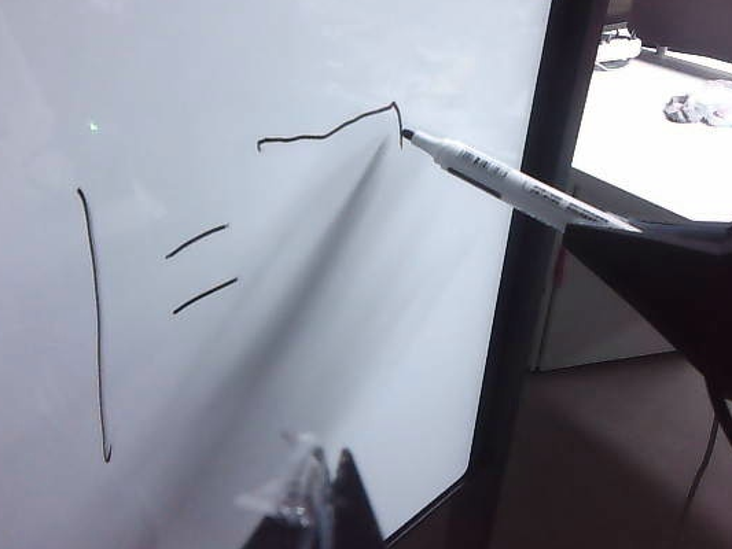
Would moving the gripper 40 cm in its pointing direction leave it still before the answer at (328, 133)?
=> no
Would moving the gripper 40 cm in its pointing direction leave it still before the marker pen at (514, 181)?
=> no
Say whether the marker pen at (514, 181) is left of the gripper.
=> no
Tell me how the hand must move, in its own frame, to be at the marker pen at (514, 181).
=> 6.3 cm right / 3.8 cm down / 18.6 cm forward
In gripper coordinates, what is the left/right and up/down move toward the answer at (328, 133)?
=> 1.9 cm left / 2.0 cm down
